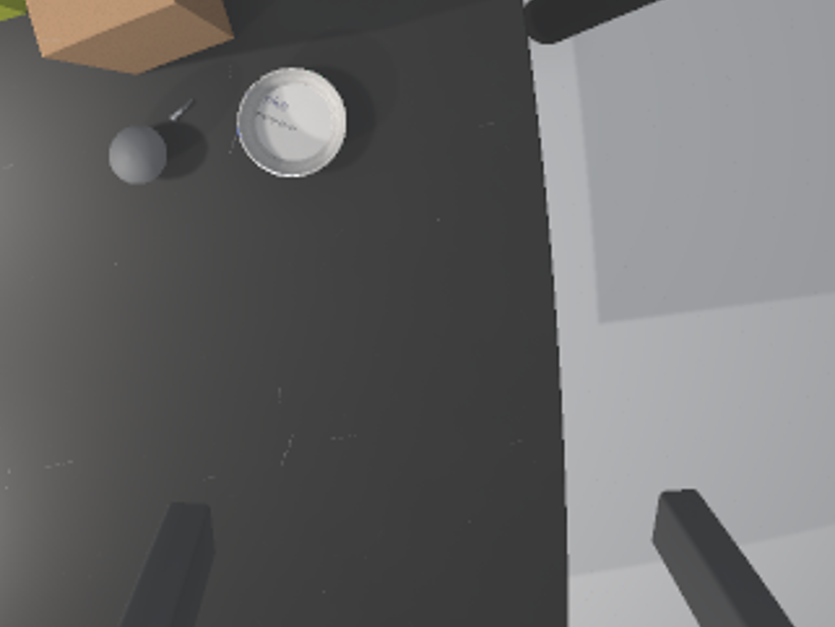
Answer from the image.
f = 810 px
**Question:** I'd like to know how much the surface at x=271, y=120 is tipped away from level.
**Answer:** 1 deg

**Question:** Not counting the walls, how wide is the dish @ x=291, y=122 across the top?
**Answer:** 7.5 centimetres

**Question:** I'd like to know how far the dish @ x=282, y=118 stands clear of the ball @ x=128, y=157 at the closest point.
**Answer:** 5.5 centimetres

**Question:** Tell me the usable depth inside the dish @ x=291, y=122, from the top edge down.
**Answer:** 1.8 centimetres

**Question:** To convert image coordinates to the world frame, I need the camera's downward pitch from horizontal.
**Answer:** 76 deg

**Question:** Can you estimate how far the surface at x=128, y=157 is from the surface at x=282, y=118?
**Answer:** 11.5 centimetres

